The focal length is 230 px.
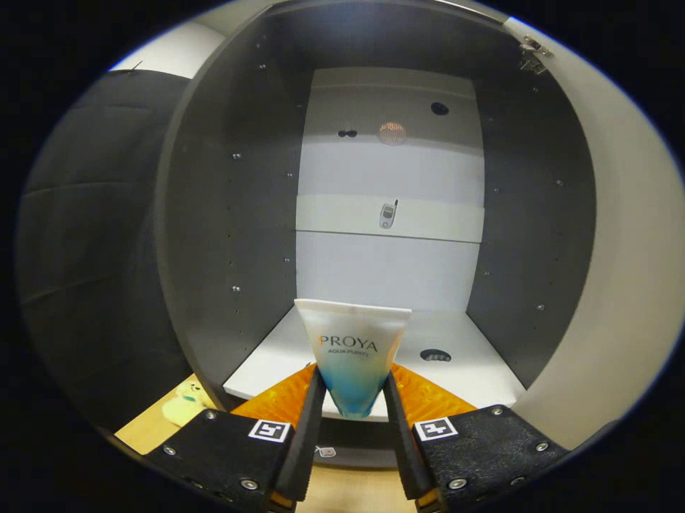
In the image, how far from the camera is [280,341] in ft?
1.011

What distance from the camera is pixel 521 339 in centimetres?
20.8

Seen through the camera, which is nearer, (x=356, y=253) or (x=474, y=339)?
(x=474, y=339)

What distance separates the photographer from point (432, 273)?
1.346ft

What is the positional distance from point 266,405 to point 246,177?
26.6 cm

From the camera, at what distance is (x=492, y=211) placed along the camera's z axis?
330mm

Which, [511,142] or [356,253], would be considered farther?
[356,253]

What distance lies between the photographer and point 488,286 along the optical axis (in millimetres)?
331

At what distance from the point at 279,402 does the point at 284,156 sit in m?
0.380

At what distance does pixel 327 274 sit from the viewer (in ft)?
1.460

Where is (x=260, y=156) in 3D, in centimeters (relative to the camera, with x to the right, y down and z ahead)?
(-11.2, -15.4, 27.4)

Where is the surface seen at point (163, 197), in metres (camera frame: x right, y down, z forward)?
(-0.139, -0.054, 0.136)

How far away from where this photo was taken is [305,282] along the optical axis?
0.456 meters

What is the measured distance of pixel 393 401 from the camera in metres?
0.091

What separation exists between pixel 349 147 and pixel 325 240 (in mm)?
211

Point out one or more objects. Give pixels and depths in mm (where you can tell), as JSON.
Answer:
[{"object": "open cabinet", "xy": [215, 214], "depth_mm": 207}, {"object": "white door", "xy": [630, 271]}, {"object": "small metal fitting", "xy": [387, 215], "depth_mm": 407}, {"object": "tube", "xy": [352, 356]}, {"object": "back panel", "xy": [387, 263], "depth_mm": 422}, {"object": "small square black-and-white marker", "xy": [269, 429], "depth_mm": 59}]

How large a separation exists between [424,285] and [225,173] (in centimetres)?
38.2
